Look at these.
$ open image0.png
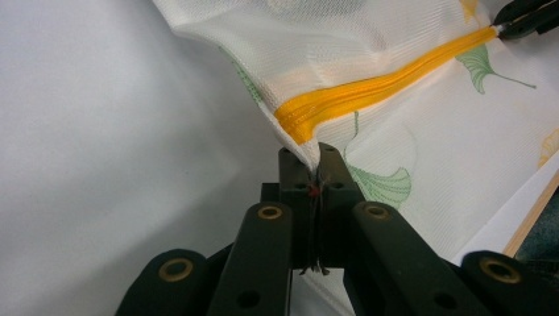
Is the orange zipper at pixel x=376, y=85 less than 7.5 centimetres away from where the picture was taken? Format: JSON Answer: {"estimate": false}
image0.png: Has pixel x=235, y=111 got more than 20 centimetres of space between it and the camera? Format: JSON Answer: {"estimate": false}
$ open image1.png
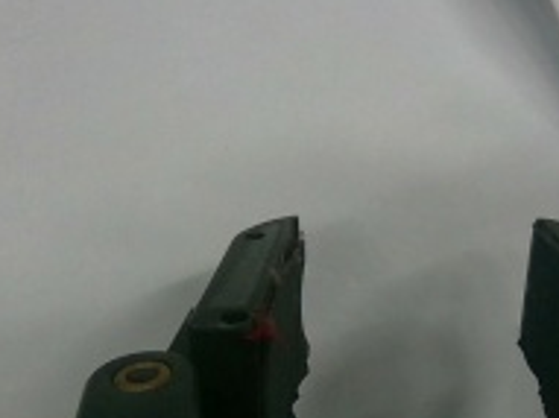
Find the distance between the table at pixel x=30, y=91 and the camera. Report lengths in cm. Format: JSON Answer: {"estimate_cm": 15.7}
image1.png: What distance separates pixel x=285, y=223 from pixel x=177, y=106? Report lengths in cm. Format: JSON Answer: {"estimate_cm": 6.3}
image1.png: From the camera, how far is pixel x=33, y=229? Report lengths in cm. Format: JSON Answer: {"estimate_cm": 14.1}
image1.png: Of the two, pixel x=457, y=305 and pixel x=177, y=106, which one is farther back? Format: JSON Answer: {"estimate": "pixel x=177, y=106"}
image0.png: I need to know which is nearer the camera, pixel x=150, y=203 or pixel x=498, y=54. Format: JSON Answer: {"estimate": "pixel x=150, y=203"}
